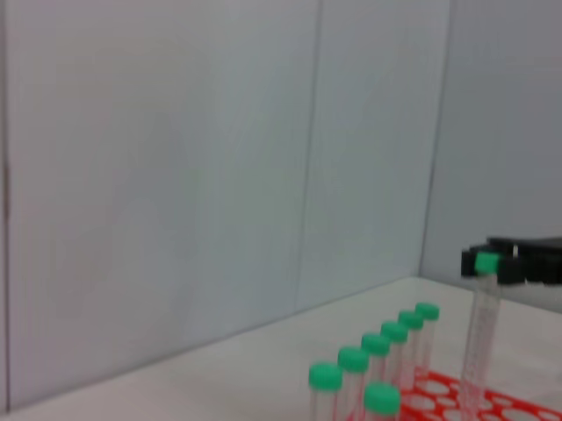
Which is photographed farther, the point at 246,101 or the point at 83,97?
the point at 246,101

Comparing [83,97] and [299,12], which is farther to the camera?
[299,12]

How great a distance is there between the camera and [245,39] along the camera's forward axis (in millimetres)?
604

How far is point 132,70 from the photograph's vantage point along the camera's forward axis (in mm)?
507

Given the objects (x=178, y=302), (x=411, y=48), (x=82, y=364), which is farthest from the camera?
(x=411, y=48)

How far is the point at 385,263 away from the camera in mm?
947

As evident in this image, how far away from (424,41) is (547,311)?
0.496m

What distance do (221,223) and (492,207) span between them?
55.9cm

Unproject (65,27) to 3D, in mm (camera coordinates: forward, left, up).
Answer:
(454, 176, 156)

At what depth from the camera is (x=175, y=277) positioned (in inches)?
23.32

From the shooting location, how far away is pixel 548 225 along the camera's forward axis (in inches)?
35.76

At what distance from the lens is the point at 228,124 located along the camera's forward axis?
0.608 m

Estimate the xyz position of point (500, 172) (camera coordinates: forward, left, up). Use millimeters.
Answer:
(946, -396, 71)

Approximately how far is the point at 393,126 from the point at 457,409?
1.777 ft

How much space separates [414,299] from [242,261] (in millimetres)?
365

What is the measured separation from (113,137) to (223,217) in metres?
0.172

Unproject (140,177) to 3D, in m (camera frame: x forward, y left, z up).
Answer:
(0.535, 0.134, 0.035)

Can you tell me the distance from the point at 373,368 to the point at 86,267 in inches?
11.17

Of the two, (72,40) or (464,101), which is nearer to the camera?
(72,40)

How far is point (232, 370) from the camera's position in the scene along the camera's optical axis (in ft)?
1.914

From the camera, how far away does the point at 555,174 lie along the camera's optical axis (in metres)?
0.896

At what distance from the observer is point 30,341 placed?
48.3 cm

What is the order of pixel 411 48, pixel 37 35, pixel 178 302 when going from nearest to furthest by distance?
pixel 37 35
pixel 178 302
pixel 411 48
